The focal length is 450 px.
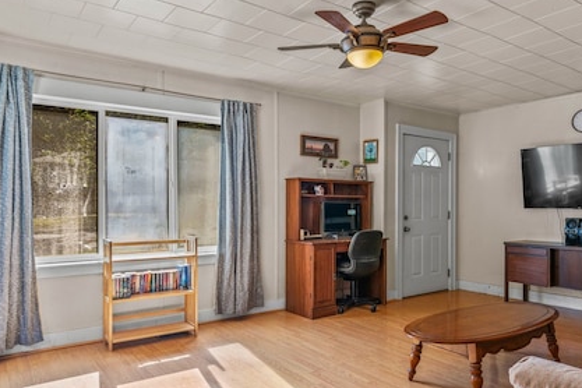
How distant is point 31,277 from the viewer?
3.82 metres

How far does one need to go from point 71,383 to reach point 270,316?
2182mm

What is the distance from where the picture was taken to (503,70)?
14.1 ft

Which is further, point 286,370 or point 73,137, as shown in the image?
point 73,137

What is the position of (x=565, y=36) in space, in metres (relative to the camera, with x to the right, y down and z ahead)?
(2.17, -1.24, 3.44)

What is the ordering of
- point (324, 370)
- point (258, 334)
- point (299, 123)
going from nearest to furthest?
point (324, 370) → point (258, 334) → point (299, 123)

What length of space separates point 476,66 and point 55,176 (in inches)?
157

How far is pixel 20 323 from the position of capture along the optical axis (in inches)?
150

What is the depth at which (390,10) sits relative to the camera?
3.08 meters

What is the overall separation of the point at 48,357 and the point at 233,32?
2.99 m

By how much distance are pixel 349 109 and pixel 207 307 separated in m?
3.05

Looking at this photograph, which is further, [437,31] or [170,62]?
[170,62]

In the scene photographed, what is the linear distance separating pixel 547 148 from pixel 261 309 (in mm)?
3870

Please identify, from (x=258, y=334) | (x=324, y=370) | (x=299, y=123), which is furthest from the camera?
(x=299, y=123)

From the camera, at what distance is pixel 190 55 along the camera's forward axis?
13.7 feet

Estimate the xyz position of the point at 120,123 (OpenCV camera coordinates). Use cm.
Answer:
(-162, -66, 454)

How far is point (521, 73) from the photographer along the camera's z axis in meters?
4.37

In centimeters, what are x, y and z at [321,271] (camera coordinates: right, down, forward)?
(35, 86, 489)

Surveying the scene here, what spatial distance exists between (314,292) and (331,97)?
7.79 feet

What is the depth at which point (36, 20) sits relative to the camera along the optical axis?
11.4 ft

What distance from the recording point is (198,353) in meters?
3.75

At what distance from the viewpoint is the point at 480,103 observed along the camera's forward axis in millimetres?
5704

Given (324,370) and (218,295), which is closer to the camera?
(324,370)
